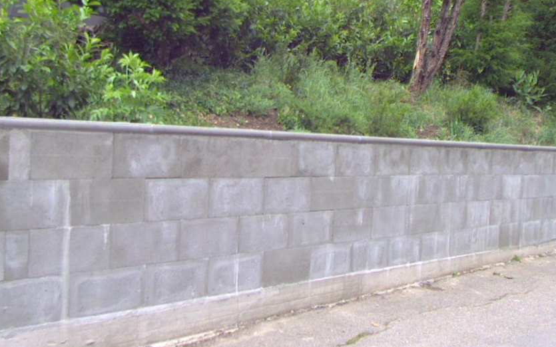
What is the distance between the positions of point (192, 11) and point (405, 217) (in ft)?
9.15

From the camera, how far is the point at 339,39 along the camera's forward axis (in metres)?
11.3

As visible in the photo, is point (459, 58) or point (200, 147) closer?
point (200, 147)

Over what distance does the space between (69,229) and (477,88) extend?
31.6ft

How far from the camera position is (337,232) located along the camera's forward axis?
17.0ft

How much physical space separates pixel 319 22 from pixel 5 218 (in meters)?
7.74

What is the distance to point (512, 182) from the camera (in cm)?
722

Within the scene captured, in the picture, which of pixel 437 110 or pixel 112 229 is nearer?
pixel 112 229

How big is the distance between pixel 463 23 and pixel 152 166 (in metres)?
9.97

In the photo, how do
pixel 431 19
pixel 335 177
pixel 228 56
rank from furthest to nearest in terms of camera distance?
pixel 431 19, pixel 228 56, pixel 335 177

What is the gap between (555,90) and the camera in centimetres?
1381

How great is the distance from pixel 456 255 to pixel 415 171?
108 centimetres

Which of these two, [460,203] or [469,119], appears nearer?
[460,203]

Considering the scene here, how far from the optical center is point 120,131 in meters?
3.75

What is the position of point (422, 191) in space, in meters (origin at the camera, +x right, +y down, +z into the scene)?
(1.27, 0.15, 6.00)

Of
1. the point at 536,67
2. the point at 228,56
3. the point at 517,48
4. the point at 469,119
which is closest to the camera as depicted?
the point at 228,56

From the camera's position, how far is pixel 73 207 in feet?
11.6

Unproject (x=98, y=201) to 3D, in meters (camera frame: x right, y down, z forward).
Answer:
(-1.01, 0.15, 3.66)

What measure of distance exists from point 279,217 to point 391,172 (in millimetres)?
1366

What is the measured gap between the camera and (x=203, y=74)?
756 centimetres

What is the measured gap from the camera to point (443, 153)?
6195 mm

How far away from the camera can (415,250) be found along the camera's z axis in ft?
19.5

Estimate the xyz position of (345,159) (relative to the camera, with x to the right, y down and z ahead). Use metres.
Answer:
(0.52, -0.11, 5.21)
